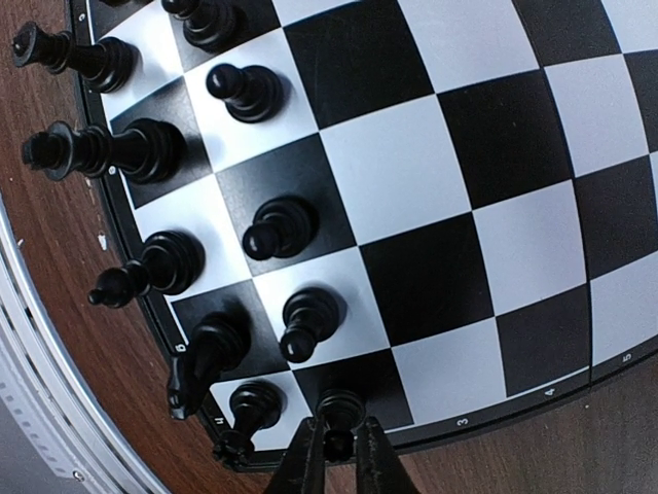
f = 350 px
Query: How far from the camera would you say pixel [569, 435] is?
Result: 11.5 centimeters
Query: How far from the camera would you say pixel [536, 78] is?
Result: 7.6 centimeters
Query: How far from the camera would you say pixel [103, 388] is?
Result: 14.2 centimeters
